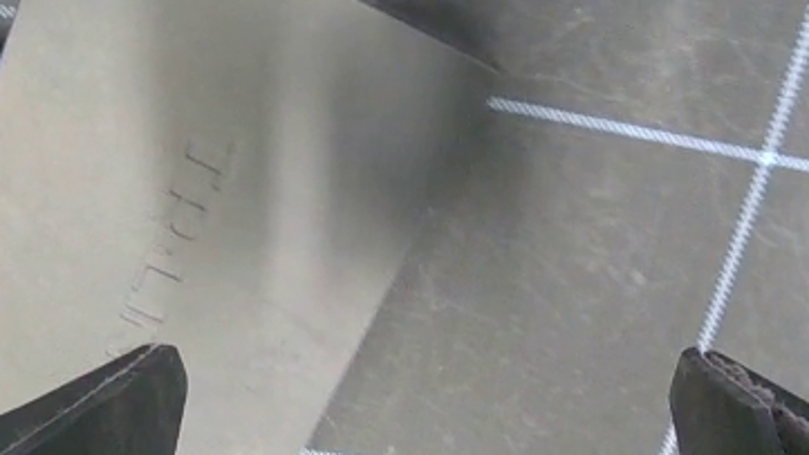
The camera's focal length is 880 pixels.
Operator: Would turning the camera to the left make the switch ports seen at [21, 72] drift toward the edge of the frame?
Robot: no
Operator: Suppose the switch ports seen at [21, 72] was the goal and the gripper had been traveling to the right as the camera sees it. Has it overshot or stopped short?
Robot: overshot
